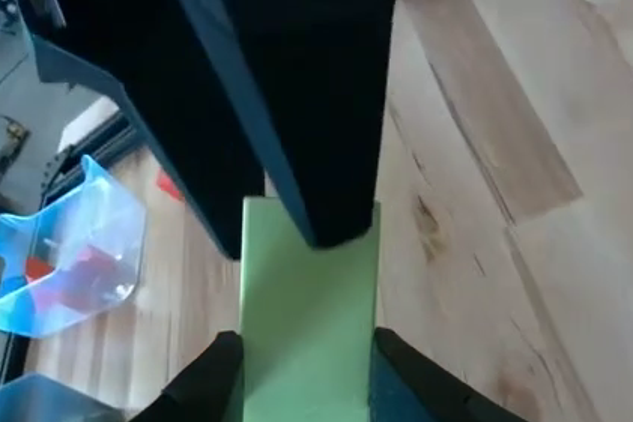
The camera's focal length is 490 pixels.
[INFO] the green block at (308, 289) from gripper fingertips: 0.7 inches
